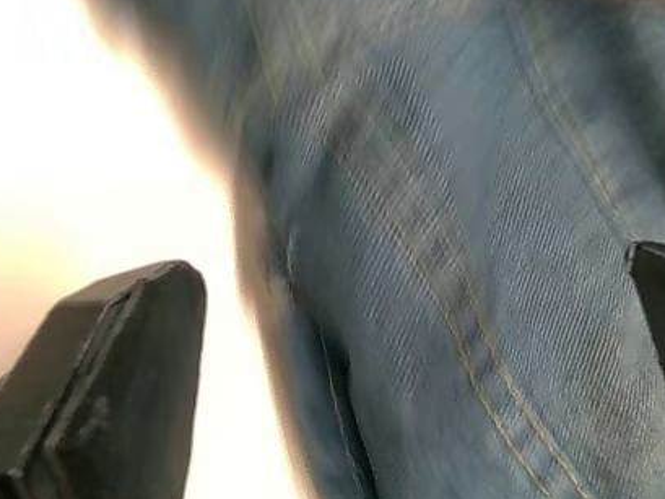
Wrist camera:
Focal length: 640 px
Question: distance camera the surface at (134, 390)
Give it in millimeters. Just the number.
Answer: 73

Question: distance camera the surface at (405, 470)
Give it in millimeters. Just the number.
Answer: 145

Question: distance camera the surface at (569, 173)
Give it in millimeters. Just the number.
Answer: 150

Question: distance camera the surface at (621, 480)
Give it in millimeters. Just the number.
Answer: 143

